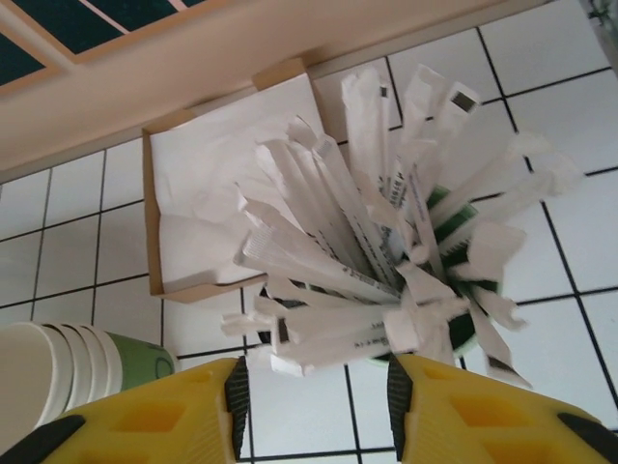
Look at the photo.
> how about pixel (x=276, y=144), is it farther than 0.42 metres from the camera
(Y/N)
N
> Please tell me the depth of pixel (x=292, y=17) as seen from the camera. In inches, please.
That's 16.6 inches.
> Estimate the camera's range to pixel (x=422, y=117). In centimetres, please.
Its depth is about 16.6 centimetres.
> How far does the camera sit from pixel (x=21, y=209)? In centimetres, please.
I'd say 55.5 centimetres.
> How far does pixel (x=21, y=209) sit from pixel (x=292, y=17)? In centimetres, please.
Estimated: 47.1 centimetres.
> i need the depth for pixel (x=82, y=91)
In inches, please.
Somewhere near 19.1 inches.
